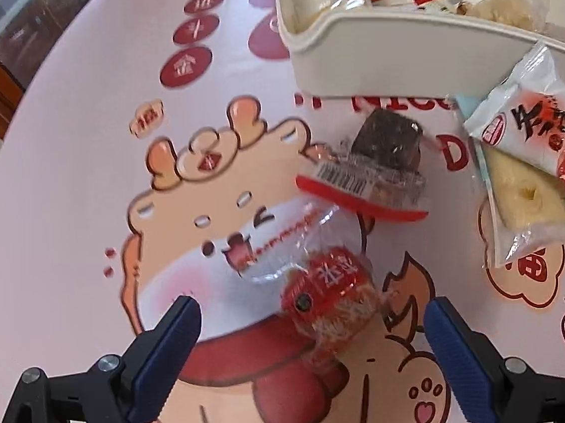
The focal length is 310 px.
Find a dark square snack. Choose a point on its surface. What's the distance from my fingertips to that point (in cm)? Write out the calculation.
Where the fingertips would meet: pixel (308, 298), depth ≈ 13.1 cm
Dark square snack: pixel (387, 139), depth ≈ 19.2 cm
Forward = object depth − fingertip depth = 19.2 − 13.1 = 6.1 cm
Right of the fingertips ≈ 5.1 cm
Down from the fingertips ≈ -8.6 cm
Total distance = √(forward² + right² + down²) = √(6.1² + 5.1² + (-8.6)²) = 11.7 cm
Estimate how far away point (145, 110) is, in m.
0.238
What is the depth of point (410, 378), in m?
0.156
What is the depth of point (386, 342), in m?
0.165
